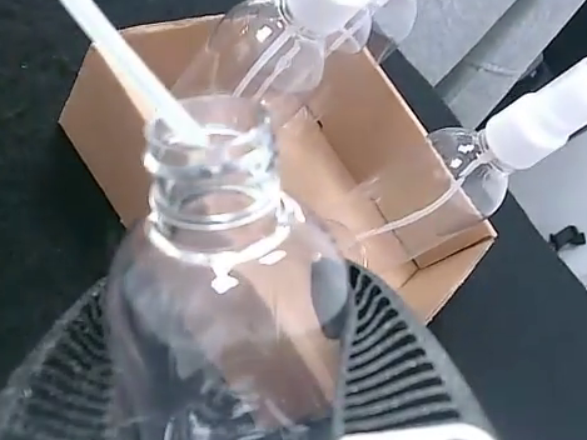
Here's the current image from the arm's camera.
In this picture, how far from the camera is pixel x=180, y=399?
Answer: Estimated at 4.1 inches.
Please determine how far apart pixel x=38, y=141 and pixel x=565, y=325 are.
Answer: The distance is about 13.7 inches.
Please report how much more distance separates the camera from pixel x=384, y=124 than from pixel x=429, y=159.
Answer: Around 2.8 inches deeper.
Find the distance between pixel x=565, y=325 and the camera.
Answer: Depth: 15.6 inches.
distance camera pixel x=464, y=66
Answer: It's 23.3 inches away.
